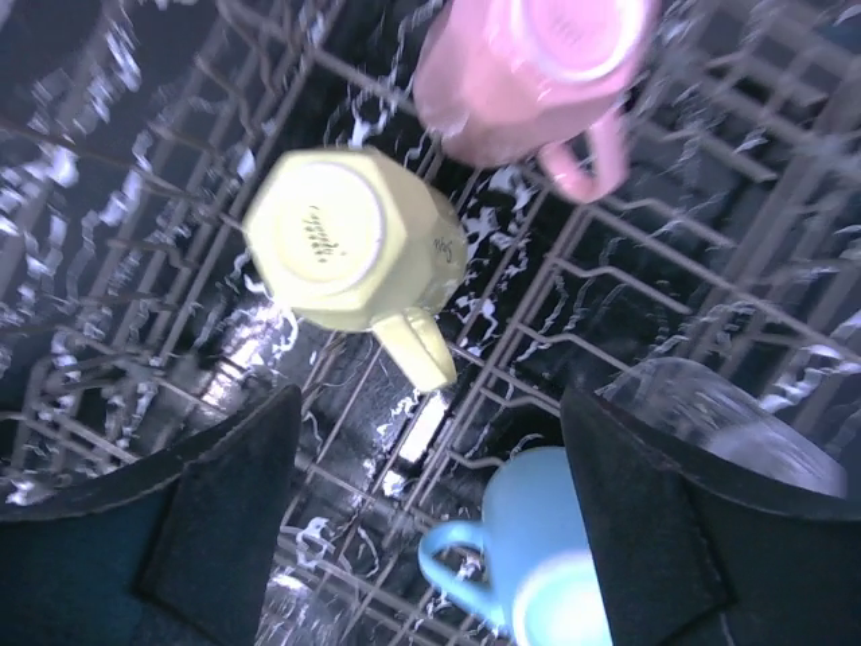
1. Relative to where the hand is now, is the pink mug left or right?
right
2. Relative to my fingertips, how far to the side is the blue cup? Measure in centimeters. Leave out the unit. Use signs: + is right.
+4.4
